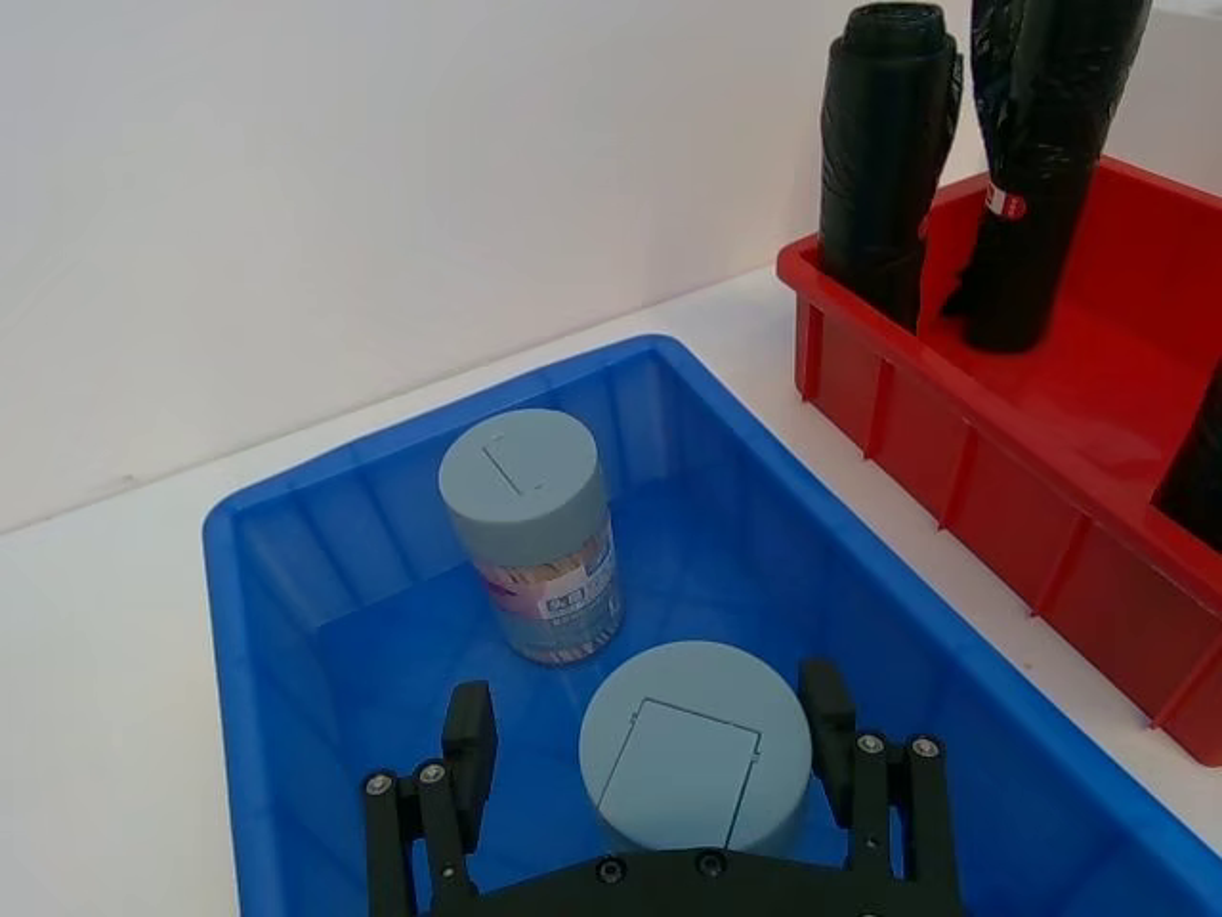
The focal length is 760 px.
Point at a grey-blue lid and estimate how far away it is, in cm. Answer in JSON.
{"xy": [520, 478], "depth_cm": 22.1}
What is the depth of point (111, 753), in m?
0.266
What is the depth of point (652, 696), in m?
0.173
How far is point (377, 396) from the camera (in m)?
0.395
